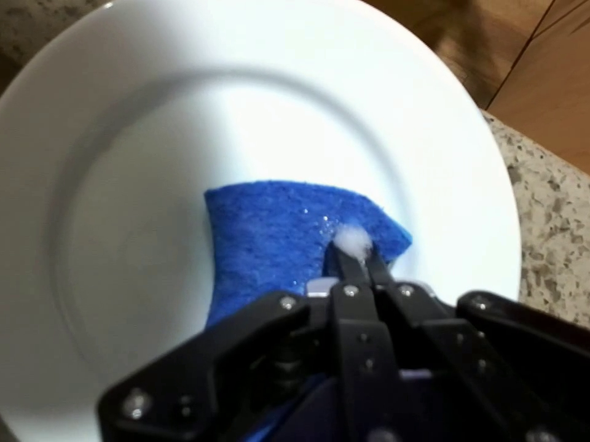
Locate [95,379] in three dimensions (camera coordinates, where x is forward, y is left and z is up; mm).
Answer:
(178, 81, -64)

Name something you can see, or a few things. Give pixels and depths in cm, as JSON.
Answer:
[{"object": "plate", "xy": [149, 203], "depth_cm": 18.0}, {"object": "cloth", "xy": [265, 239], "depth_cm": 17.1}]

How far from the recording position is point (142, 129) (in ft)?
0.562

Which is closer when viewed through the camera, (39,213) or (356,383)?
(356,383)

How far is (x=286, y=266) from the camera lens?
0.561 ft

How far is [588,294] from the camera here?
0.658 feet

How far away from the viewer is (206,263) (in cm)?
18.7

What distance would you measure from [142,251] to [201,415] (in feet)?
0.363

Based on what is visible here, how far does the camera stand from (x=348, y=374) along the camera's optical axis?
3.42 inches

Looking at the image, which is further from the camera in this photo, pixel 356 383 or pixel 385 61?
pixel 385 61

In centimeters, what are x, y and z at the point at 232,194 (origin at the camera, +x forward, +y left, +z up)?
(17.4, 2.5, 1.0)

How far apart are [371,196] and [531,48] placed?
94.6 centimetres

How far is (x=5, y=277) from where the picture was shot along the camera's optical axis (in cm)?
16.8

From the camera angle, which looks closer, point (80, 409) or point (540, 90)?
point (80, 409)

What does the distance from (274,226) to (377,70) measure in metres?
0.072

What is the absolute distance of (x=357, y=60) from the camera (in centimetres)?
17.5

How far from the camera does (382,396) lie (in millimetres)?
80

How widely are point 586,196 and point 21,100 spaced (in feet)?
0.781
